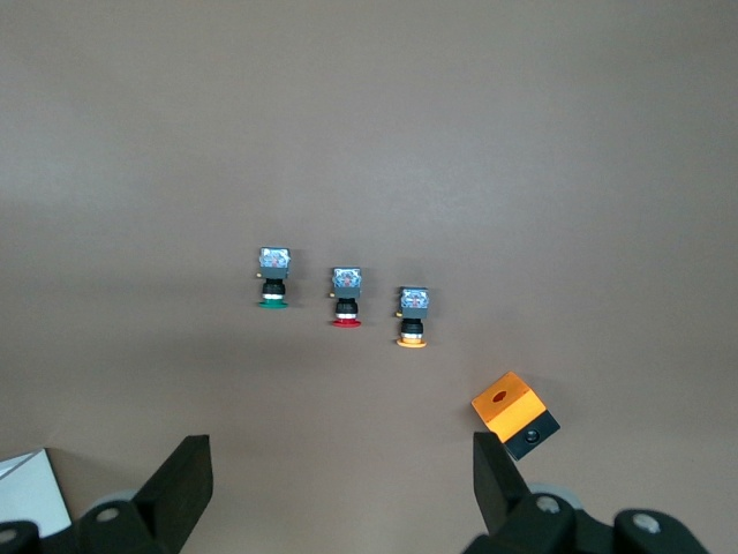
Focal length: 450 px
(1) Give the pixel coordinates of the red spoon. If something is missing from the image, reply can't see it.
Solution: can't see it
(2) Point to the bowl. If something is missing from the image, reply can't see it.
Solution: can't see it
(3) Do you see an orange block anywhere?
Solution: Yes
